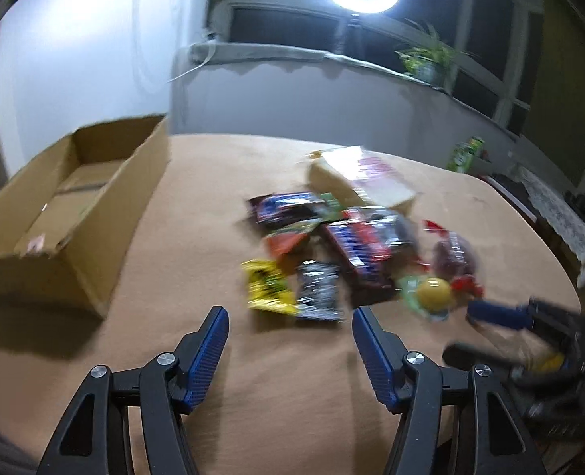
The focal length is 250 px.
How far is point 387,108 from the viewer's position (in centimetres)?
74.5

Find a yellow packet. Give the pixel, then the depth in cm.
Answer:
[269, 287], 15.0 cm

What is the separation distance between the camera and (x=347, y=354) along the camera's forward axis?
129 millimetres

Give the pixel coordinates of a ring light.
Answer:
(357,1)

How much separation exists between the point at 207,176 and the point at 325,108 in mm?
628

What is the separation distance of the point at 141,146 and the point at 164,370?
18.3cm

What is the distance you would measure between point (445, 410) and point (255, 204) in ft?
0.699

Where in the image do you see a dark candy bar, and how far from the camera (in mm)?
(359,246), 171 mm

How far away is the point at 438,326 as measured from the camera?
0.490 ft

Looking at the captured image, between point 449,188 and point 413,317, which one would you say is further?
point 449,188

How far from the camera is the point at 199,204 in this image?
220 mm

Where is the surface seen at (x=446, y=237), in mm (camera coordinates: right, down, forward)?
(142, -1, 195)

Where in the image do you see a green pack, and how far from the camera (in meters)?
[465, 153], 0.803 meters

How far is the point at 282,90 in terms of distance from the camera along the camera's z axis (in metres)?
0.685

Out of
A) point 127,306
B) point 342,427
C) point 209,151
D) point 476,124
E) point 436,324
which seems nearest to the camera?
point 342,427

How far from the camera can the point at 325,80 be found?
674mm

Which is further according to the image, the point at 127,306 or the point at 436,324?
the point at 436,324

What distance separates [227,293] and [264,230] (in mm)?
69

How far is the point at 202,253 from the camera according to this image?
17.4 cm

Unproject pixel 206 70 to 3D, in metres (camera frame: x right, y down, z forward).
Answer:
(-0.267, -0.529, 0.605)

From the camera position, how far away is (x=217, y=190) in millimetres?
244

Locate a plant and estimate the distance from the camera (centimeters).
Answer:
(427,61), 60.1 centimeters

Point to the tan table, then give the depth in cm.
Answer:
(276, 400), 10.4 cm
